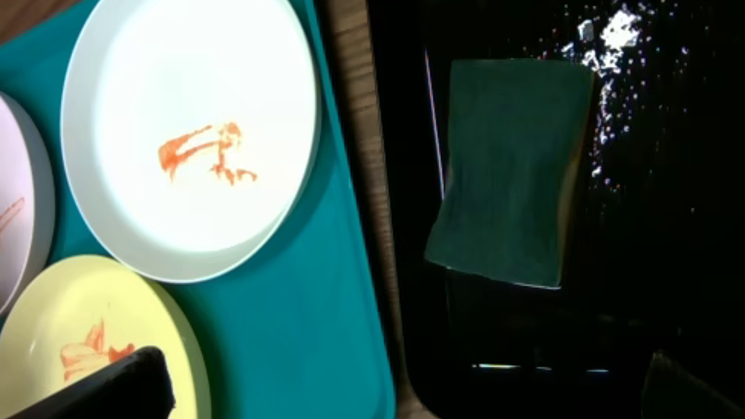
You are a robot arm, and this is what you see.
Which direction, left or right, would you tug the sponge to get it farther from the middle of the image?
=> Right
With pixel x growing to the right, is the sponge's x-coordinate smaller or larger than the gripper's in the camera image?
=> Larger
